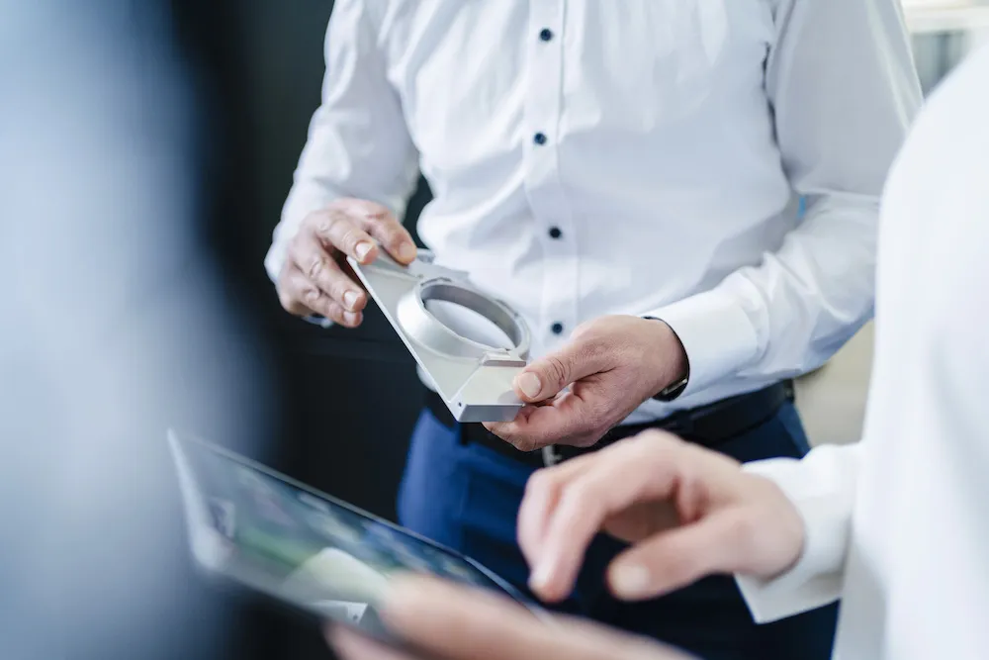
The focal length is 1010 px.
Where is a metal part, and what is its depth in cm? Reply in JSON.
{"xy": [443, 345], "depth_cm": 70.0}
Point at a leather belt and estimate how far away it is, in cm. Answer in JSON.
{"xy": [678, 423], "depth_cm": 91.9}
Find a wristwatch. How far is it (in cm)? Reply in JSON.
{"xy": [676, 383], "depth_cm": 82.9}
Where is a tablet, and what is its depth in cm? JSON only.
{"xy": [305, 540], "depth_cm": 52.3}
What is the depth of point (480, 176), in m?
0.982
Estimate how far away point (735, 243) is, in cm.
93.3
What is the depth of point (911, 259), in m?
0.562
